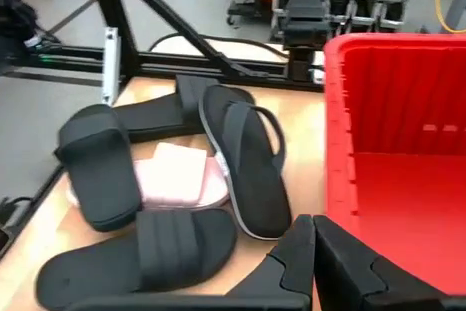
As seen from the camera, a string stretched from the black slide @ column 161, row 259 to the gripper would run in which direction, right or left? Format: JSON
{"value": "right"}
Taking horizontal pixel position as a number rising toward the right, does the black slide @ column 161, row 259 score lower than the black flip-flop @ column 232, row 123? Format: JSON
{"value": "yes"}
